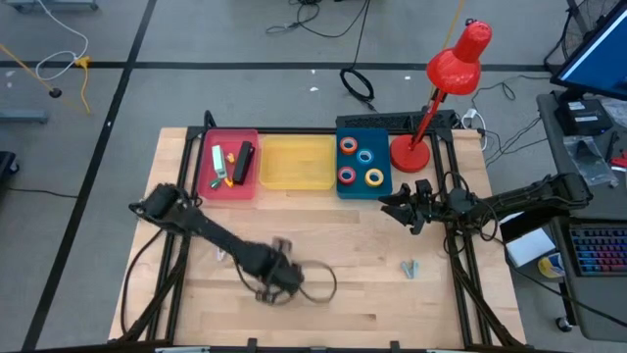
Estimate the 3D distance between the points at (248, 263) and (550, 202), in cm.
74.8
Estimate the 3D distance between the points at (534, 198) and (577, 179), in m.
0.111
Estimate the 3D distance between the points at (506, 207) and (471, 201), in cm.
9.8
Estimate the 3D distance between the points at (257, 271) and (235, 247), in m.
0.074
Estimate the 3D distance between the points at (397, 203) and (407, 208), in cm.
7.7
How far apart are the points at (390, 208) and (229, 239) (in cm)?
42.7
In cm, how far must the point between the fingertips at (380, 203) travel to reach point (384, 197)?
2.6
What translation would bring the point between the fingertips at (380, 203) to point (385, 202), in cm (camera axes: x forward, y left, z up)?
2.3, -1.9, 0.1
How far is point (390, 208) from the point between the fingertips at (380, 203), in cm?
3.8
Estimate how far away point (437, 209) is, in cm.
85.3
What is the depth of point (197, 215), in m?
0.659
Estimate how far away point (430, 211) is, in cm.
85.2
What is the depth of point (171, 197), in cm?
68.2
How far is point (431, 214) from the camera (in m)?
0.854
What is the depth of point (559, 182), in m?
0.778
